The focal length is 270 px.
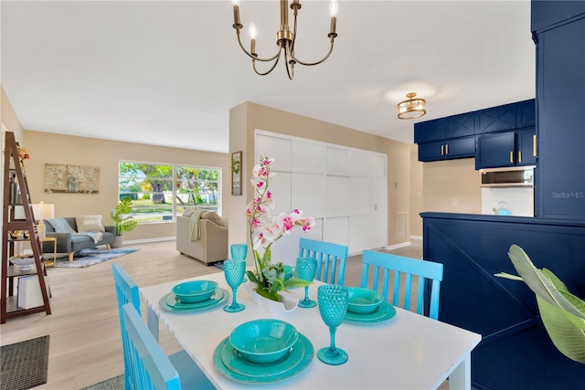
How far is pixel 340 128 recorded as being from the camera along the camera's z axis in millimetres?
5043

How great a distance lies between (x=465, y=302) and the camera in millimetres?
1844

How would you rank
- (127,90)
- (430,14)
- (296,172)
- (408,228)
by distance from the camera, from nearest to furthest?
(430,14)
(127,90)
(296,172)
(408,228)

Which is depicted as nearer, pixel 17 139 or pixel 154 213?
pixel 17 139

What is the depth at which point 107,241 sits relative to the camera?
5.57m

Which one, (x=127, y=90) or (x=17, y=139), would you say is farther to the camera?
(x=17, y=139)

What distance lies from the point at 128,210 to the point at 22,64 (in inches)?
162

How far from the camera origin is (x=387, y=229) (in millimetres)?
6031

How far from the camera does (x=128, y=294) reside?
1.03m

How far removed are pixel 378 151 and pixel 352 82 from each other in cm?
298

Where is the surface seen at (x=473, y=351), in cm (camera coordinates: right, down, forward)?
(118, 102, 176)

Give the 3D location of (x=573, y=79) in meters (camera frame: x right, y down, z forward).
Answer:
(1.51, -0.62, 1.44)

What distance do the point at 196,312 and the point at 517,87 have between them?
4.21 m

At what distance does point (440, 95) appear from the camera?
3545 millimetres

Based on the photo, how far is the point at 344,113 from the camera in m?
4.30

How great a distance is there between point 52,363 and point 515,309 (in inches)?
123

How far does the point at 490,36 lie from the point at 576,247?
1.80m

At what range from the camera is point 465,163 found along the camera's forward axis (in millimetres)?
4961

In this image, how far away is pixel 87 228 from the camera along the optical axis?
18.1 feet

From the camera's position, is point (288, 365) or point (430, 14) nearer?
point (288, 365)

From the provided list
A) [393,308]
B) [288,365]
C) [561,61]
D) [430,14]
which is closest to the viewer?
[288,365]

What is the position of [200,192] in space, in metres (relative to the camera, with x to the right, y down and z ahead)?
(-2.71, -0.08, 7.95)

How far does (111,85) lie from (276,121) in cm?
212
